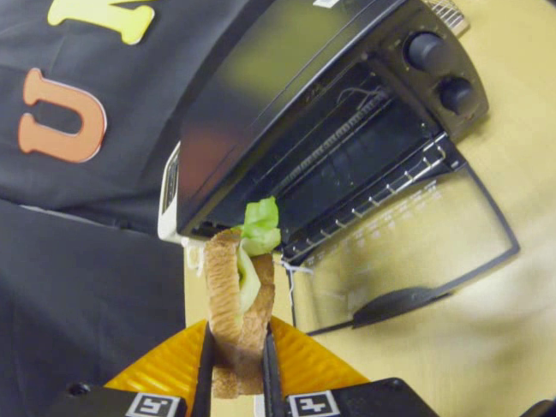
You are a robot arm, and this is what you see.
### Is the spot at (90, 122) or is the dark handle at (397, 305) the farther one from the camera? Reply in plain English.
The spot at (90, 122) is farther.

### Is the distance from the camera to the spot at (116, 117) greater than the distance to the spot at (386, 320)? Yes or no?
yes

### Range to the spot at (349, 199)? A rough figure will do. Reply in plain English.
323 mm.

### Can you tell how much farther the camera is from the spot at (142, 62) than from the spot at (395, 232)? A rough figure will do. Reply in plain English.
The spot at (142, 62) sits 181 mm further back.

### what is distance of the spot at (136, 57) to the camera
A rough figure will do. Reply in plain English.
Somewhere near 468 mm.

